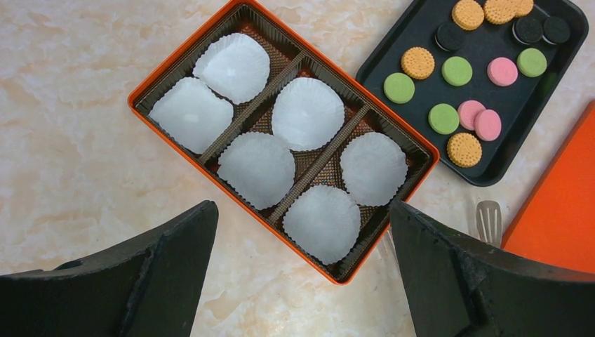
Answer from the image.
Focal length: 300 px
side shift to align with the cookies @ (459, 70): 0.231 m right
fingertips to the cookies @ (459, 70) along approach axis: 0.314 m
